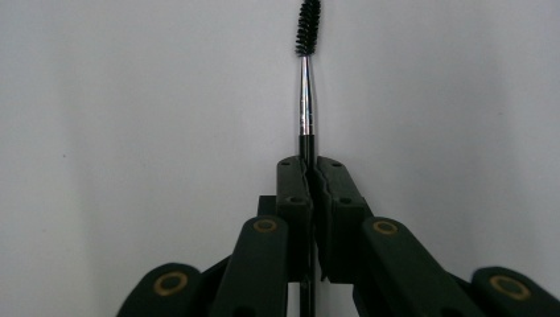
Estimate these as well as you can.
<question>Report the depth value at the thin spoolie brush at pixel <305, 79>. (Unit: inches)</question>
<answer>~4.3in.</answer>
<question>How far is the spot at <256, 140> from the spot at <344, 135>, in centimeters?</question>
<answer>~3.3cm.</answer>
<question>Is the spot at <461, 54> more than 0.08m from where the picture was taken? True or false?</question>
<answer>True.</answer>
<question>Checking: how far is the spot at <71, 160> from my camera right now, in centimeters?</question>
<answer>~11.3cm.</answer>
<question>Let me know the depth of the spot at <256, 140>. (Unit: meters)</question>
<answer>~0.110m.</answer>
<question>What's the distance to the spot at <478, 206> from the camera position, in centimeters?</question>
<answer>~10.6cm.</answer>
